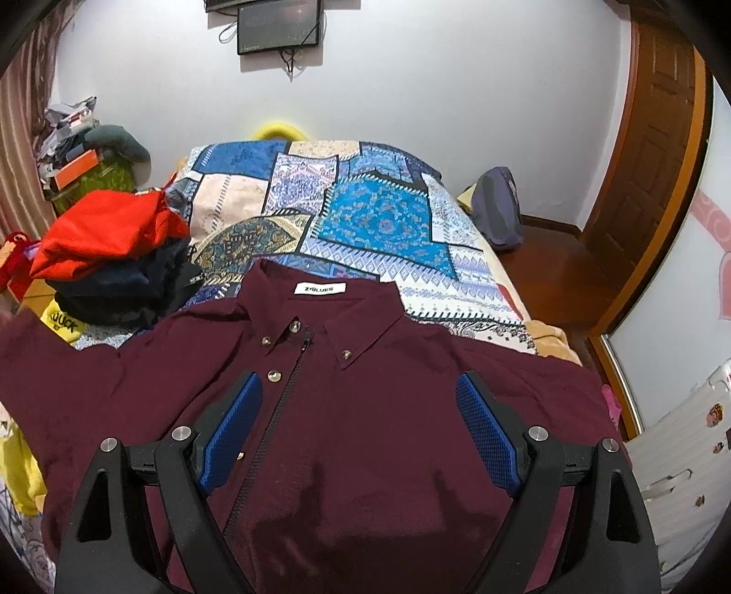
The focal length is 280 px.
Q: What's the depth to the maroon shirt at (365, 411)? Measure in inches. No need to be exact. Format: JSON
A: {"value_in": 9}
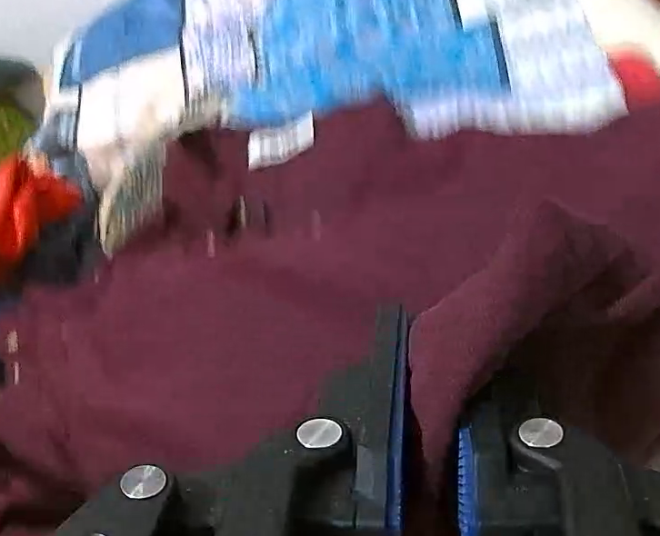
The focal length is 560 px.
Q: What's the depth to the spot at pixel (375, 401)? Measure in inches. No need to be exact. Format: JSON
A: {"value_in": 4}
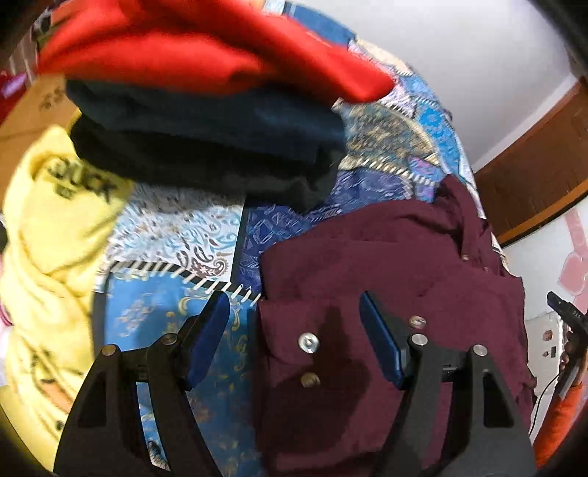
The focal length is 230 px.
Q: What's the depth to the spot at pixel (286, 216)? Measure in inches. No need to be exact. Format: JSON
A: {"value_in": 9}
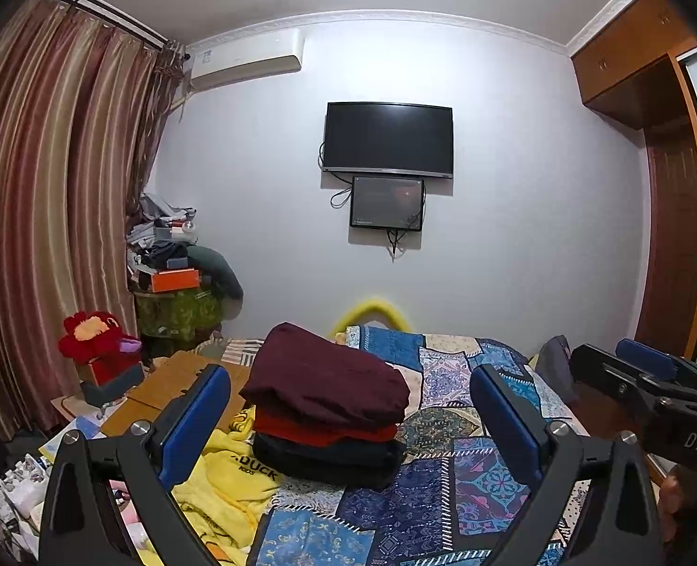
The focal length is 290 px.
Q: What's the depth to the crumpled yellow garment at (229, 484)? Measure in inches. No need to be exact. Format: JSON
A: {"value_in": 15}
